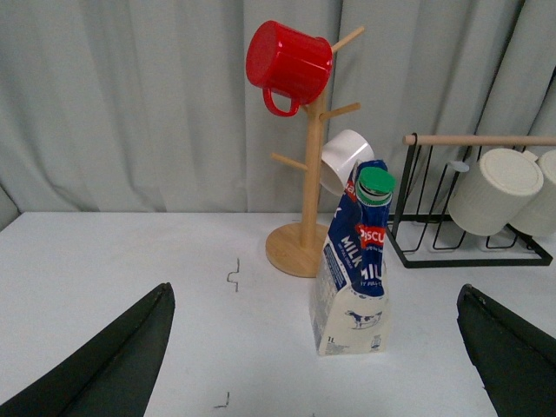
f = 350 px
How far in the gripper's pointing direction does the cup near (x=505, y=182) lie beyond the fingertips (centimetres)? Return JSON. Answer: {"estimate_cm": 30}
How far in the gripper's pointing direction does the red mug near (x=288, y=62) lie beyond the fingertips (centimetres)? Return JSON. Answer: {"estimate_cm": 30}
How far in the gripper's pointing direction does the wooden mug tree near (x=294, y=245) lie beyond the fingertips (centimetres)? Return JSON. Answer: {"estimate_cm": 35}
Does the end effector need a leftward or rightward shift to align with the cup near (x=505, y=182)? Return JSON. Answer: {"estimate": "right"}
